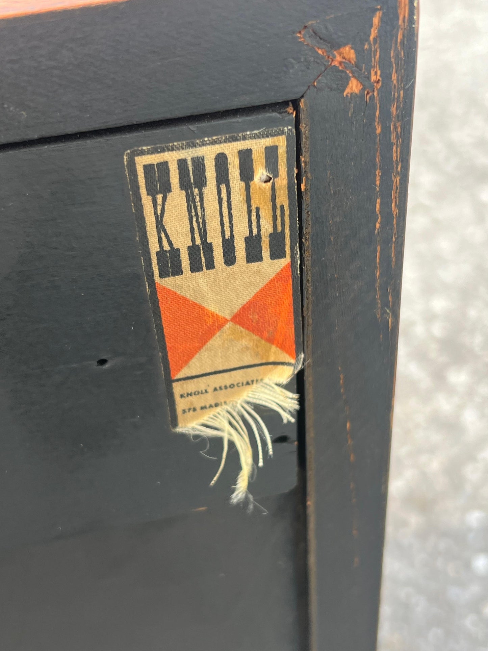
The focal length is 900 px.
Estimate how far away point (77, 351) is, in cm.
17.2
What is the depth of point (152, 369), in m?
0.18
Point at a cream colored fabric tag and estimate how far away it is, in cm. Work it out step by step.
Pixel: (219, 266)
Opposite edges: (216, 138), (224, 409)
Size in pixels = sqrt((224 - 216)^2 + (409 - 138)^2) = 271 px
Actual size ≈ 5.0 cm
Depth = focal length * actual size / size in pixels = 900 * 5.0 / 271 = 16.6 cm
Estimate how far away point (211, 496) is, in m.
0.20
